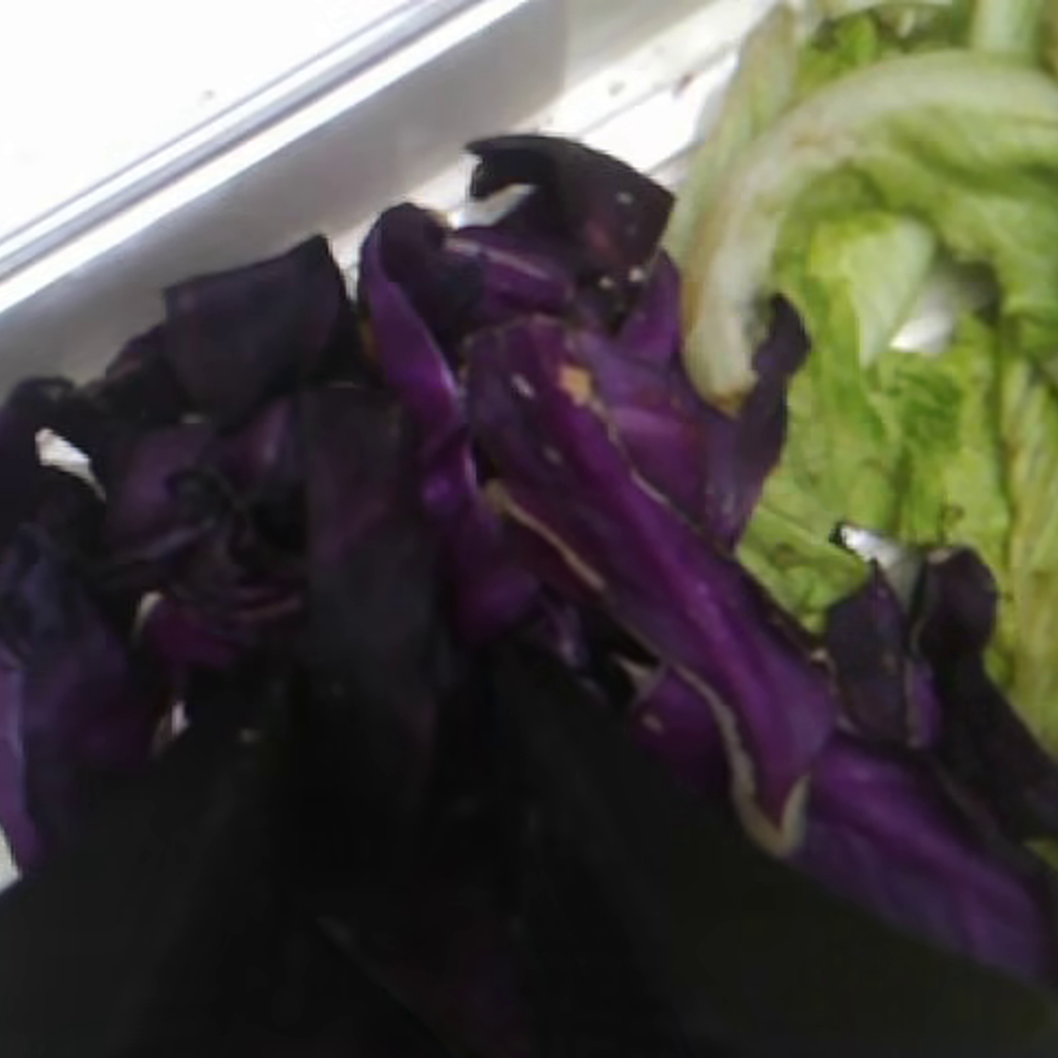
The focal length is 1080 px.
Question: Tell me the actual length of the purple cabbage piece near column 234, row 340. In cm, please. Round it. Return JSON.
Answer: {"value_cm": 3}

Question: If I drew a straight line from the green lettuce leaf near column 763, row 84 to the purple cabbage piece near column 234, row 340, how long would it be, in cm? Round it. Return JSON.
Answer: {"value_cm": 7}

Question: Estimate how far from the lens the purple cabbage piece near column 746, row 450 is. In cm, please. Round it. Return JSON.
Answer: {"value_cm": 12}

